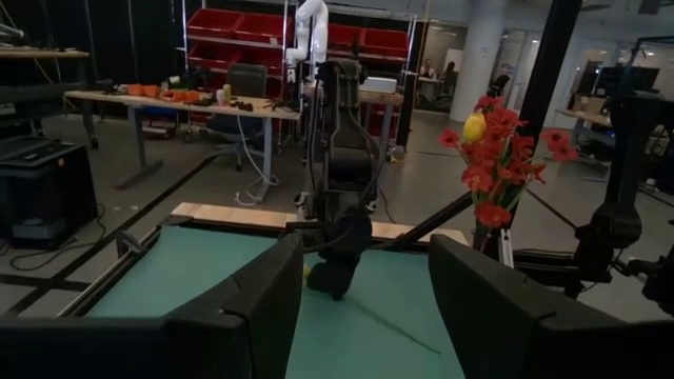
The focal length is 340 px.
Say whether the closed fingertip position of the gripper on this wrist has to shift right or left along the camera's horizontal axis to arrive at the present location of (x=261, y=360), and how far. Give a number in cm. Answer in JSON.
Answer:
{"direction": "left", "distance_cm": 2.5}

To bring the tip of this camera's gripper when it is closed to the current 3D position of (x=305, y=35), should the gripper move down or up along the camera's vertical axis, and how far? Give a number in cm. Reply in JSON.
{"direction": "up", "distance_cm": 119.6}

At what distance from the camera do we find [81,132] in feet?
12.80

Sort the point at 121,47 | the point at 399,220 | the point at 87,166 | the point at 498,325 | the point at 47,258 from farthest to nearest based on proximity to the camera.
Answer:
the point at 121,47
the point at 399,220
the point at 87,166
the point at 47,258
the point at 498,325

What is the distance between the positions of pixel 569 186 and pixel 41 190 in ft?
16.63

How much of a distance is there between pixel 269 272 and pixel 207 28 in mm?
4381

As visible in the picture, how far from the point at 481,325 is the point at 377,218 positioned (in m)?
2.88

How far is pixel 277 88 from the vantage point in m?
3.66

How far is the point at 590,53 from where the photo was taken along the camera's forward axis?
474.7 cm

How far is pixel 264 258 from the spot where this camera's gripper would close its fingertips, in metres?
0.04

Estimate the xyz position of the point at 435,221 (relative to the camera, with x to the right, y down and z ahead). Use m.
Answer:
(0.208, 0.063, 0.736)

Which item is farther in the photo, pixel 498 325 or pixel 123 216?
pixel 123 216

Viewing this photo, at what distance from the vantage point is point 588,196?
390.1cm

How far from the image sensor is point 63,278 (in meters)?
1.88

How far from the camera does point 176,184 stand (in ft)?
10.40

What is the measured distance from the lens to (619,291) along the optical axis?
227.5cm

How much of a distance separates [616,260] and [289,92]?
2691mm

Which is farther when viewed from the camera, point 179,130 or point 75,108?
point 179,130

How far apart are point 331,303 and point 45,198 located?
2247 mm

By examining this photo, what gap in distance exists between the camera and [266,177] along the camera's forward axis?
3247 mm

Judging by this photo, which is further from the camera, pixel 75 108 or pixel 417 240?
pixel 75 108

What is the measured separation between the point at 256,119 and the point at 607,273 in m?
3.23

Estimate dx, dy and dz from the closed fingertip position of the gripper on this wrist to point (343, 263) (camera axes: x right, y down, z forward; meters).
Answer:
(-0.003, 0.098, 0.452)

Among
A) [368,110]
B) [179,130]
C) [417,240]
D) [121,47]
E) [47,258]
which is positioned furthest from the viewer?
[179,130]

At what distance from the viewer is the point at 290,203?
300.2cm

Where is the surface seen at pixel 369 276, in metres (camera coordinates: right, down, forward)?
(0.060, 0.169, 0.687)

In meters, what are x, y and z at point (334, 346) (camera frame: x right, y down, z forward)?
(-0.008, 0.238, 0.523)
